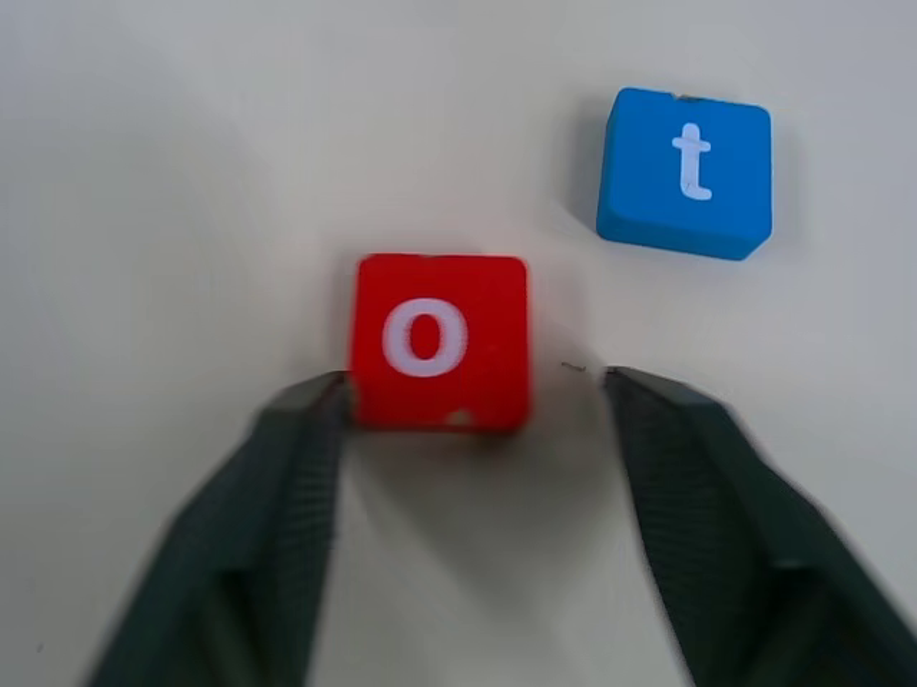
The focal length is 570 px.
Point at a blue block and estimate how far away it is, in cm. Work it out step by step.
Location: (685, 172)
Opposite edges: (605, 163), (771, 186)
Size in the image = √((771 − 605)² + (186 − 163)²) = 168 px
Physical size ≈ 3.5 cm
Depth = focal length × physical size / size in the image = 570 × 3.5 / 168 = 11.9 cm
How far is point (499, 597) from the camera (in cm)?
10.3
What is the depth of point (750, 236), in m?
0.114
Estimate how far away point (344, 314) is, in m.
0.124
